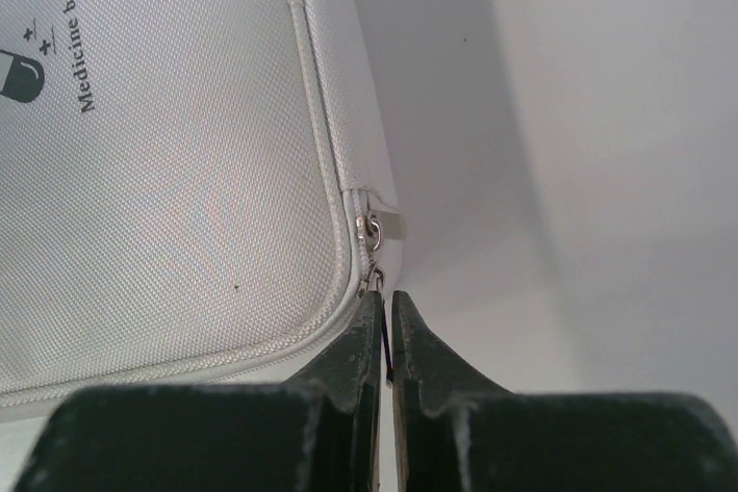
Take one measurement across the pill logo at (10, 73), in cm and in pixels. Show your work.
Real size ≈ 1.7 cm
Opposite edges: (3, 95), (17, 54)
Size in pixels = √((17 − 3)² + (95 − 54)²) = 43 px
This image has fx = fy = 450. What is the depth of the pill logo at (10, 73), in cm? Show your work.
Distance = focal length × real size ÷ size in pixels = 450 × 1.7 ÷ 43 = 17.8 cm
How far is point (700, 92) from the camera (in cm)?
21.7
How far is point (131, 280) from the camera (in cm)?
16.1
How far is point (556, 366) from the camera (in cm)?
22.3
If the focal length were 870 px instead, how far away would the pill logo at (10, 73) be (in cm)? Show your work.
Distance = focal length × real size ÷ size in pixels = 870 × 1.7 ÷ 43 = 34.4 cm
